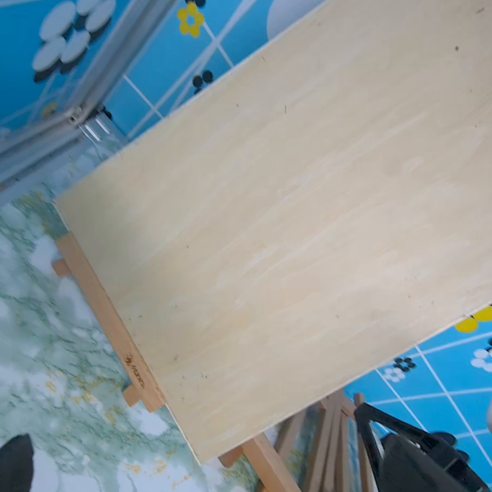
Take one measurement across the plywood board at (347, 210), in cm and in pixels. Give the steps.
Physical size ≈ 28.3 cm
Endpoints: (258, 51), (421, 341)
Size in the image = √((421 − 258)² + (341 − 51)²) = 333 px
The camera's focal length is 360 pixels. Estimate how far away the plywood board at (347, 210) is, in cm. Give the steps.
Distance = focal length × physical size / size in the image = 360 × 28.3 / 333 = 30.6 cm
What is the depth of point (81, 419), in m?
0.368
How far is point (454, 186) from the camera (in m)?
0.309
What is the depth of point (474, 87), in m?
0.302
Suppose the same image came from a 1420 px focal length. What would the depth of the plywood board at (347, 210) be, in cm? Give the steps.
Distance = focal length × physical size / size in the image = 1420 × 28.3 / 333 = 120.7 cm
